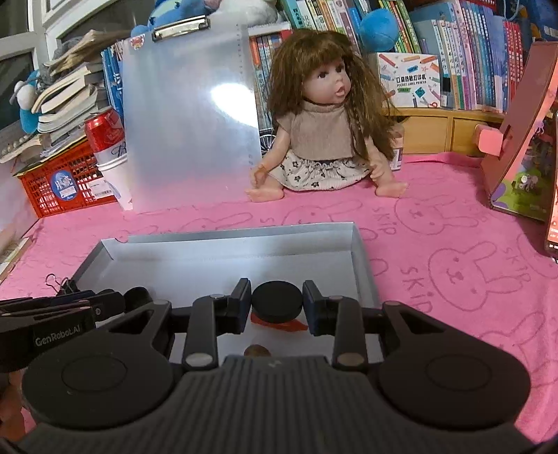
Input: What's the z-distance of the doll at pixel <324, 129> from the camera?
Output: 334 millimeters, roughly.
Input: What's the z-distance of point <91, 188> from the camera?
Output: 458 millimeters, roughly.
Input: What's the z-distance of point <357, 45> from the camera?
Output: 359 millimeters, roughly.
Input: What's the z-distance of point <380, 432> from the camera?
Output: 33 millimeters, roughly.
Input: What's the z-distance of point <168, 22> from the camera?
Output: 340 millimeters, roughly.
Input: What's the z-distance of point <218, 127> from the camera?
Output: 378 millimeters, roughly.
